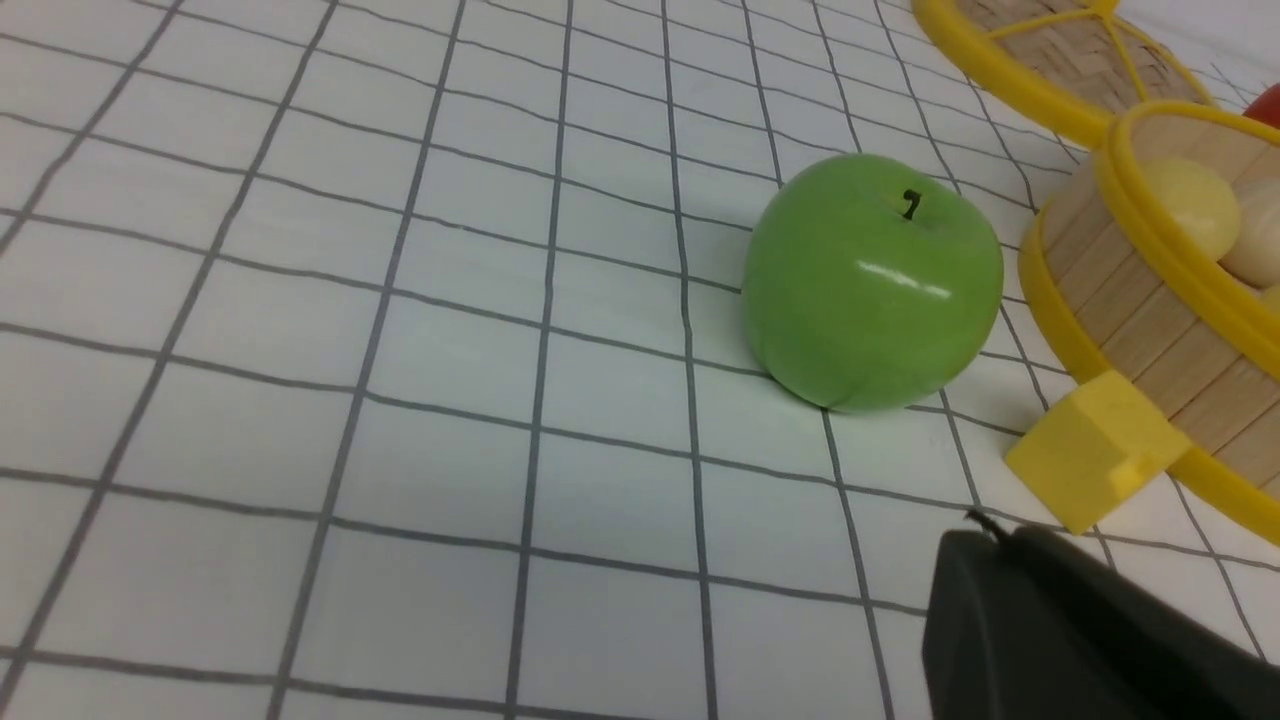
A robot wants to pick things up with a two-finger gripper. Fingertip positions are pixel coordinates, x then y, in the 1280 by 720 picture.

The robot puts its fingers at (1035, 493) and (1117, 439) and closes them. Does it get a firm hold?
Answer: Yes

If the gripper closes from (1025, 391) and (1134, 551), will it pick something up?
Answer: Yes

